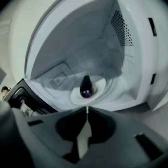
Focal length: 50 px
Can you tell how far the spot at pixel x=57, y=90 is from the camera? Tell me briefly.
Depth: 24.4 centimeters.

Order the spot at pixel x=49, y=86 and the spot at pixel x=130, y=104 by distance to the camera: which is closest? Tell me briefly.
Pretty sure it's the spot at pixel x=130, y=104.

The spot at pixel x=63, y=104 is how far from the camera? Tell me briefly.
Somewhere near 21.1 centimeters.

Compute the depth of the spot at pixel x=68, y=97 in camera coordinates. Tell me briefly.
The spot at pixel x=68, y=97 sits about 23.7 centimeters away.

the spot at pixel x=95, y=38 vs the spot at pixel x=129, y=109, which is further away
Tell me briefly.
the spot at pixel x=95, y=38

